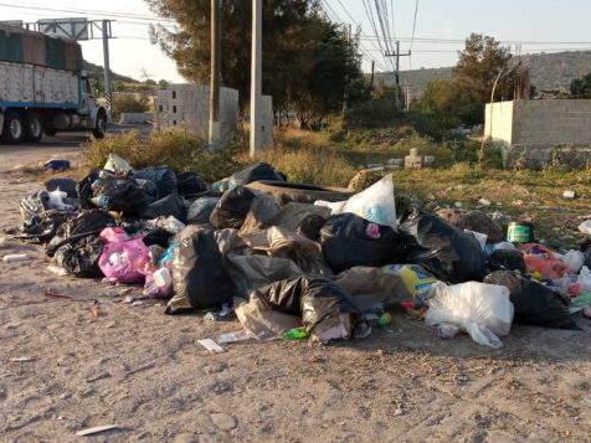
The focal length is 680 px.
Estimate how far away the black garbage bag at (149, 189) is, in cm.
728.1
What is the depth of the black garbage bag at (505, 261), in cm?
538.7
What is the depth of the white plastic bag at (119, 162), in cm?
860.2
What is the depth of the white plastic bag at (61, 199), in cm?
711.5
